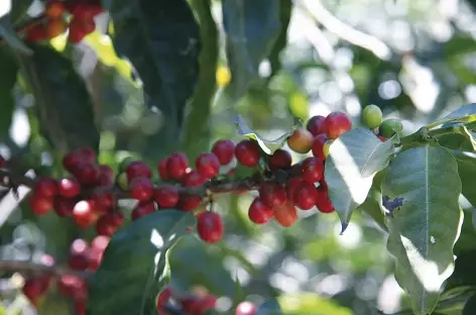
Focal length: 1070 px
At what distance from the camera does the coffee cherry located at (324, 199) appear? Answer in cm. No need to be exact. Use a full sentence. The coffee cherry located at (324, 199) has a depth from the camera of 52 cm.
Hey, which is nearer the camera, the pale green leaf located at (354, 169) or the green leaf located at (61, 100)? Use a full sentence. Checking the pale green leaf located at (354, 169) against the green leaf located at (61, 100), the one with less depth is the pale green leaf.
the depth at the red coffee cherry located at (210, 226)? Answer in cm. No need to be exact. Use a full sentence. From the lens, the red coffee cherry located at (210, 226) is about 57 cm away.
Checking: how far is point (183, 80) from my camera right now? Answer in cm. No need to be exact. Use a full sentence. The camera depth at point (183, 80) is 63 cm.
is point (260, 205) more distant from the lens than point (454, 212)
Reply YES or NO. YES
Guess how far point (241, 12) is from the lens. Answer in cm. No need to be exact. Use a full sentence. The distance between the camera and point (241, 12) comes out to 61 cm.
